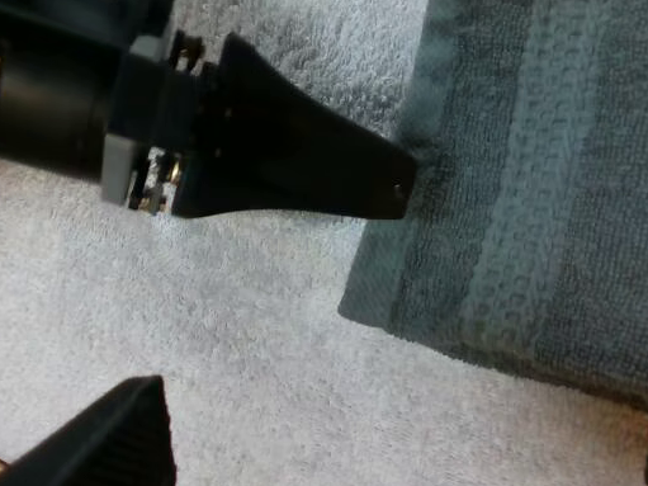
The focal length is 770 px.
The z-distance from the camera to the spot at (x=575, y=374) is 24.6 centimeters.
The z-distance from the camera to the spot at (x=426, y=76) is 28.9 centimeters.
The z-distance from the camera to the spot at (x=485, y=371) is 28.3 centimeters.
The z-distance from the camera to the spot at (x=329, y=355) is 31.4 centimeters.
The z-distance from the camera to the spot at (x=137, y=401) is 9.8 centimeters.
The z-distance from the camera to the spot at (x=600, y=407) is 26.3 centimeters.
